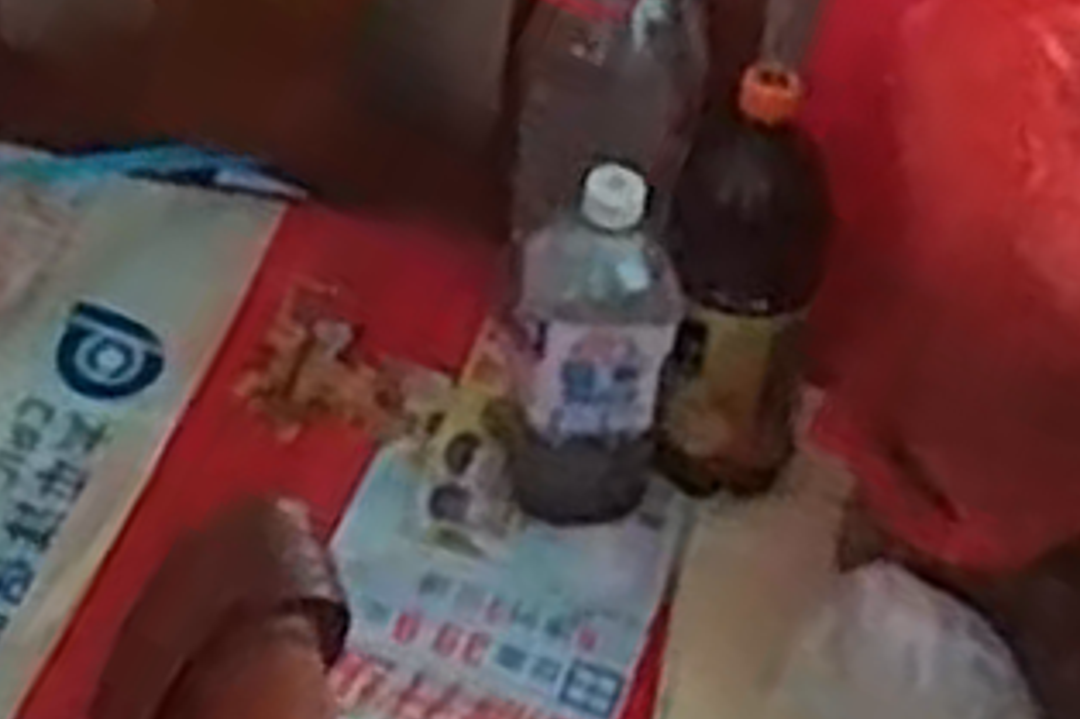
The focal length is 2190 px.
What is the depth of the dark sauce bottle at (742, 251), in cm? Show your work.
Edge pixels: (761, 60), (731, 495)
True span ≈ 23.9 cm
Apparent span = √((761 - 731)² + (495 - 60)²) = 436 px
Depth = focal length · true span / apparent span = 2190 · 23.9 / 436 = 120.0 cm
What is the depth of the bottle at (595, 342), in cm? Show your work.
Edge pixels: (600, 162), (593, 524)
True span ≈ 19.7 cm
Apparent span = √((600 - 593)² + (524 - 162)²) = 362 px
Depth = focal length · true span / apparent span = 2190 · 19.7 / 362 = 119.2 cm
